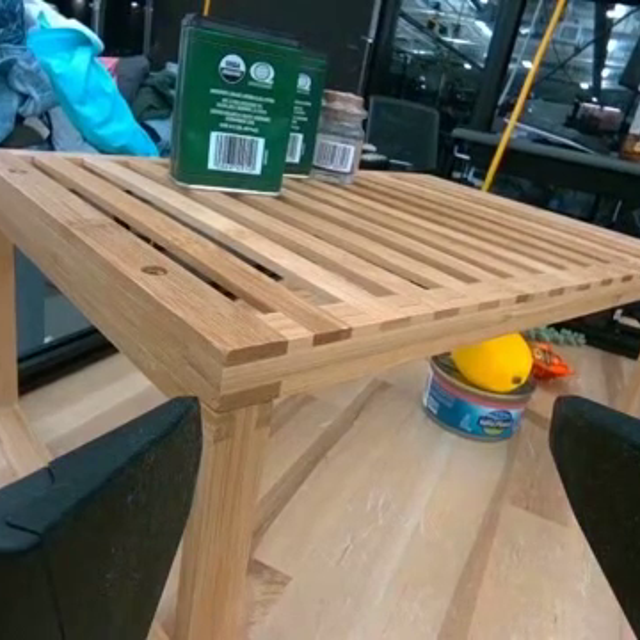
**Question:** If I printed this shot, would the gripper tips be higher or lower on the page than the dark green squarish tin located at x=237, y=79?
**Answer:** Lower.

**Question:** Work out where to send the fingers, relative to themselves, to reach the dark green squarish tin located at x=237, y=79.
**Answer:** Left 50 millimetres, up 74 millimetres, forward 215 millimetres.

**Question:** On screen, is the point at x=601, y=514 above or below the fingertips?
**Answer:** Below.

